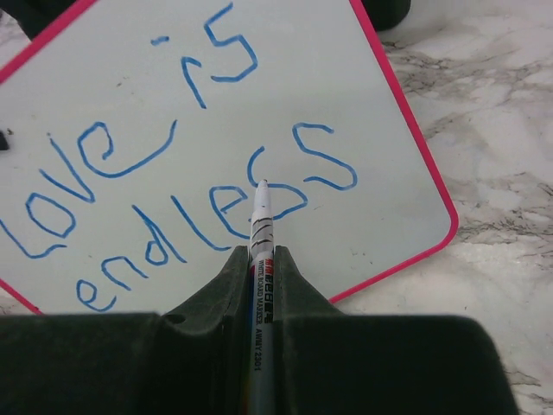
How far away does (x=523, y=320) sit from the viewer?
10.37 inches

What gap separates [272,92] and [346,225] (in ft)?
0.376

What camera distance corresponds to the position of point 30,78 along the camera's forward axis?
21.5 centimetres

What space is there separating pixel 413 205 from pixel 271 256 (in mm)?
168

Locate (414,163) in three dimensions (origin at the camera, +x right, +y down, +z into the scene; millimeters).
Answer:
(98, -33, 243)

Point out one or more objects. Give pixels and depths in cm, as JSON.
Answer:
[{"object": "slim white-barrelled marker", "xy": [260, 216], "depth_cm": 15.2}]

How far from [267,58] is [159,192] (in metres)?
0.122

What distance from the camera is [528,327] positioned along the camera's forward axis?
0.858 feet

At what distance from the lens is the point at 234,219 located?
26.2 centimetres

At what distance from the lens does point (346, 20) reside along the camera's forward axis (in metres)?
0.202

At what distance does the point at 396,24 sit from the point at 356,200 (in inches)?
8.17

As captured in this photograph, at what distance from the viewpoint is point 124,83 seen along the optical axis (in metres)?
0.218

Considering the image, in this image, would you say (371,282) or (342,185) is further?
(371,282)

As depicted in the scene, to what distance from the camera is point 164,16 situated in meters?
0.201

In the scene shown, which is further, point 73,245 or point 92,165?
point 73,245

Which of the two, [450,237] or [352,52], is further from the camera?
[450,237]

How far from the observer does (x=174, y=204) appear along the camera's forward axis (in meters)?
0.256

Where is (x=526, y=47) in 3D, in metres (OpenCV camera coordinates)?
(0.222, -0.144, 0.300)
